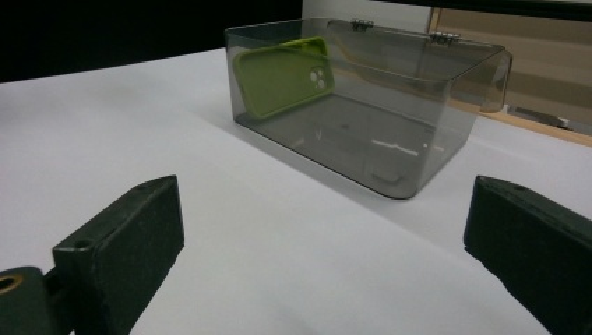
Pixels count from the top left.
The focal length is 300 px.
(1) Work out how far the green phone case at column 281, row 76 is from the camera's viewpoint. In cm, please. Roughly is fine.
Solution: 27
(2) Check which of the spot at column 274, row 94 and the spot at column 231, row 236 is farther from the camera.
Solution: spot at column 274, row 94
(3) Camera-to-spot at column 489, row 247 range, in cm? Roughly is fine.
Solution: 9
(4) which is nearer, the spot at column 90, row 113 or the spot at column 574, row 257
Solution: spot at column 574, row 257
